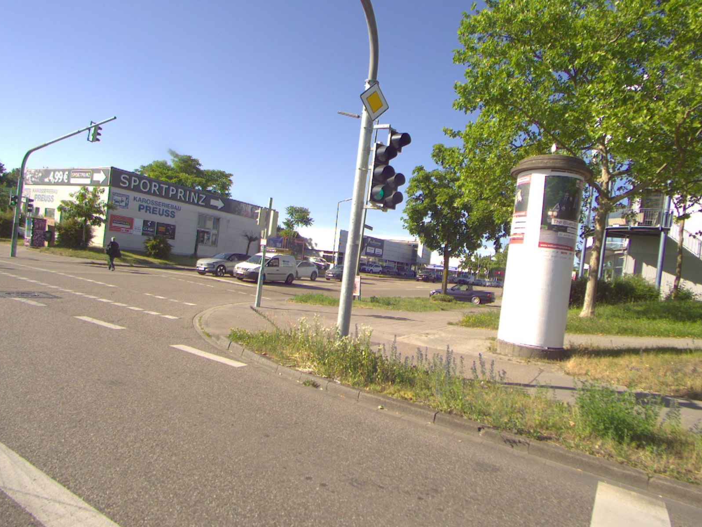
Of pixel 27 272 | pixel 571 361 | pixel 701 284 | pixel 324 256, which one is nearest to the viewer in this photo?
pixel 571 361

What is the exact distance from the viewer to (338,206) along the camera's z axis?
170ft

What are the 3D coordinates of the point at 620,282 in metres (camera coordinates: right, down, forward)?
(15.58, 1.04, 24.88)

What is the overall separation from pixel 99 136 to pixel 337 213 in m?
32.5

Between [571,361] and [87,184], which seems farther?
[87,184]

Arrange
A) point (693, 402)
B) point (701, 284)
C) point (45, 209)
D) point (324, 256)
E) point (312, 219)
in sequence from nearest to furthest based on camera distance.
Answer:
point (693, 402) → point (701, 284) → point (45, 209) → point (312, 219) → point (324, 256)

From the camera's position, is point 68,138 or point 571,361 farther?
point 68,138

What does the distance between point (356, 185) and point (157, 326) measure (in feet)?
16.7

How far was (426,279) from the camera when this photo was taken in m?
66.7

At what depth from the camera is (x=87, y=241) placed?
31.5 meters

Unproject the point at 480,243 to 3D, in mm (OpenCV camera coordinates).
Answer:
(7921, -1202, 26505)

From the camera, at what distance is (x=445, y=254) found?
26.3m

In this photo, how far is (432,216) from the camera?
25.8 m

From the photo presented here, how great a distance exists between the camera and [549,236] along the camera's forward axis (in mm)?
8947

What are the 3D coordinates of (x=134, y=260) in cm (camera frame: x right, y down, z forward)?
(-1552, -21, 3124)

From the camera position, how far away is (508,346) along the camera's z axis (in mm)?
9225

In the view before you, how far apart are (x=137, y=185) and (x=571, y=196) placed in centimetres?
3449

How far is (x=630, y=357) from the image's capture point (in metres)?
8.87

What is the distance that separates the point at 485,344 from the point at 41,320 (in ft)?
30.0

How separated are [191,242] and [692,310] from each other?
36.9 metres

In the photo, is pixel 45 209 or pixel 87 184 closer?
pixel 87 184

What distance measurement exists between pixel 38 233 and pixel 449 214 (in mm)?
27742

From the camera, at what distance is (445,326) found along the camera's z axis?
13.7 meters
